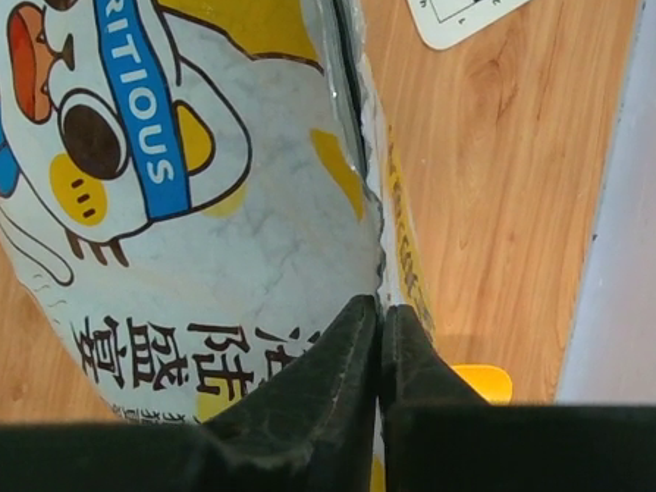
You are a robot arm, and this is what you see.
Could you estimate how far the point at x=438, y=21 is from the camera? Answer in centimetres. 45.5 centimetres
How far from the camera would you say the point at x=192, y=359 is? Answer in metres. 0.200 metres
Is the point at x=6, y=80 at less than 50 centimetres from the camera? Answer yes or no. Yes
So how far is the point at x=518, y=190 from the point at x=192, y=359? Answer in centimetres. 38.5 centimetres
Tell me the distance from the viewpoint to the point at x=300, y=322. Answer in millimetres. 173 millimetres
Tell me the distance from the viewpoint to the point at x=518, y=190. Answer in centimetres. 51.7 centimetres
